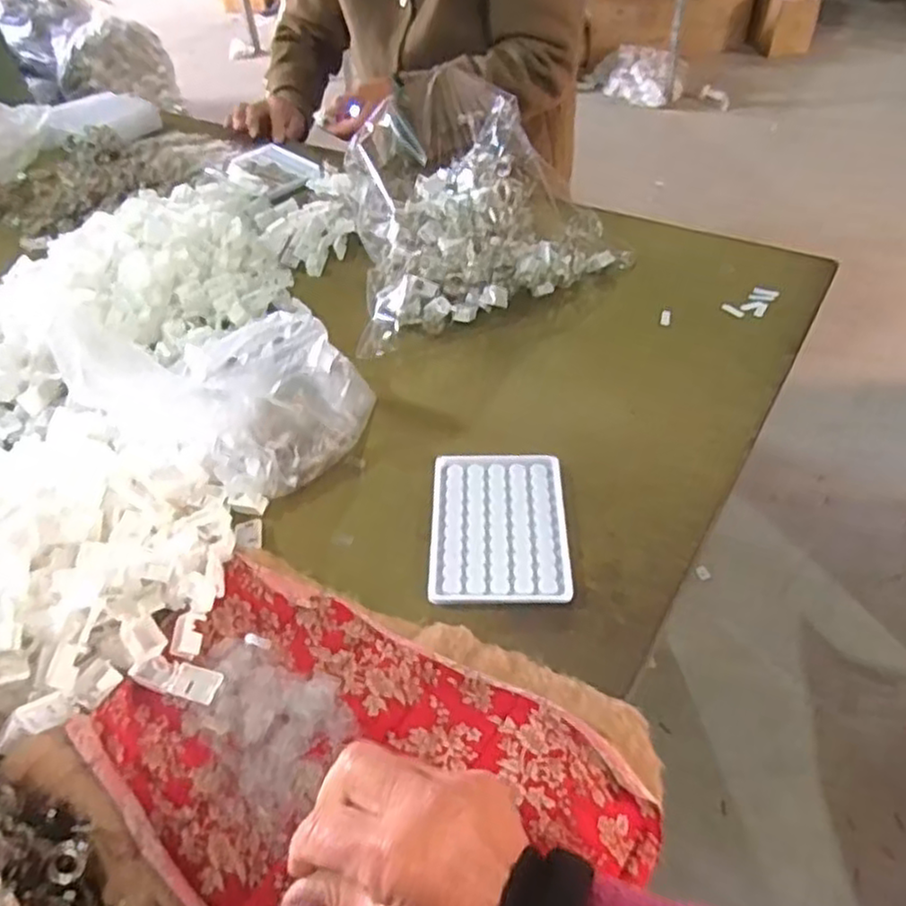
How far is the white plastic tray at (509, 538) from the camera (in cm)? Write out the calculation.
Edge pixels: (500, 455), (500, 604)
True span ≈ 10.6 cm
Apparent span = 604 − 455 = 149 px
Focal length ≈ 710 px
Depth = focal length × true span ÷ apparent span = 710 × 10.6 ÷ 149 = 50.5 cm
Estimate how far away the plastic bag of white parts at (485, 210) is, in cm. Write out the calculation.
Edge pixels: (359, 352), (628, 256)
True span ≈ 28.8 cm
Apparent span = √((628 − 359)² + (352 − 256)²) = 286 px
Depth = focal length × true span ÷ apparent span = 710 × 28.8 ÷ 286 = 71.5 cm
